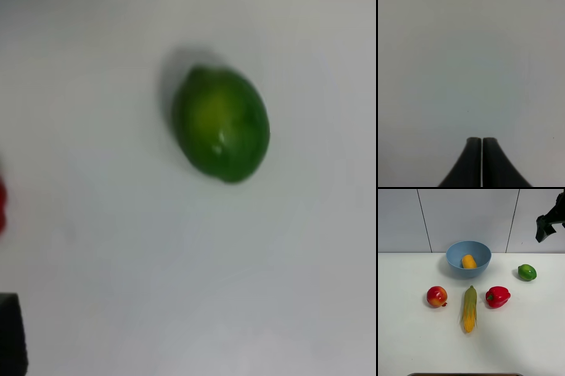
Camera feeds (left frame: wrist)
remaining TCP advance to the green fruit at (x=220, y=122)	22 centimeters
